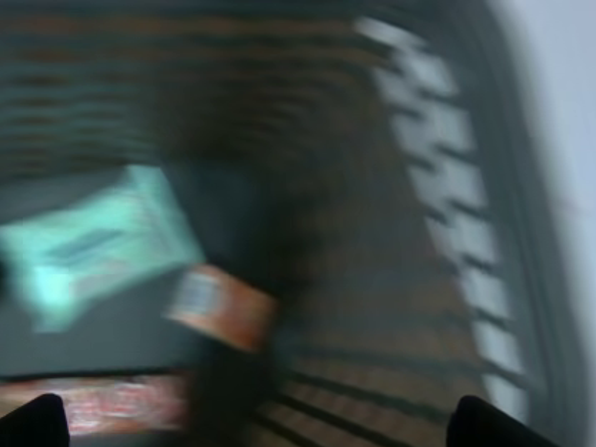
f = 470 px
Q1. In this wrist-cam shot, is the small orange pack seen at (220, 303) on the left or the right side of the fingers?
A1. left

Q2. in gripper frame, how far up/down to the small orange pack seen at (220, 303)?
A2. down by 14.1 centimetres

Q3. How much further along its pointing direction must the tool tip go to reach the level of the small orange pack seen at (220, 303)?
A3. 27.4 centimetres

